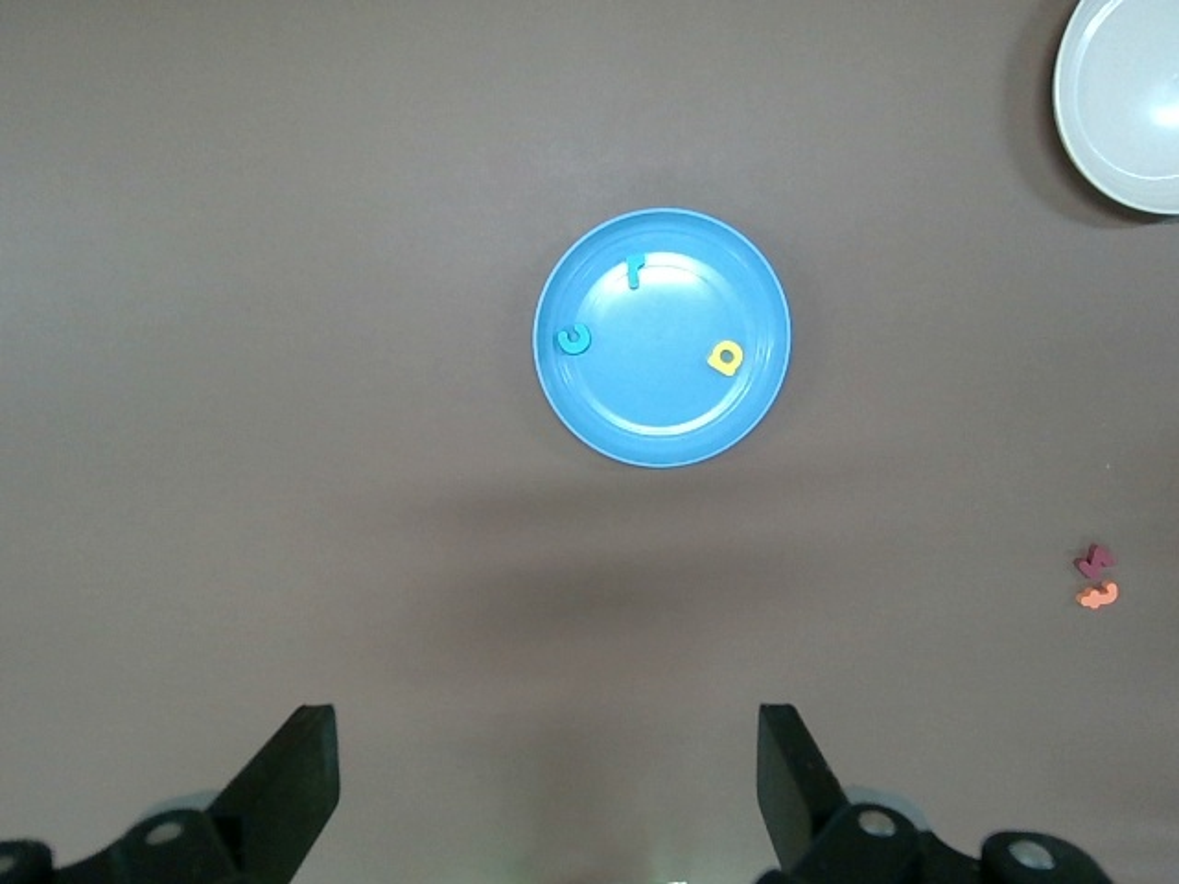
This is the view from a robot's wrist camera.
Judging by the image, how wide do you think the blue plate is?
(a) 11.6 inches
(b) 7.8 inches
(c) 17.4 inches
b
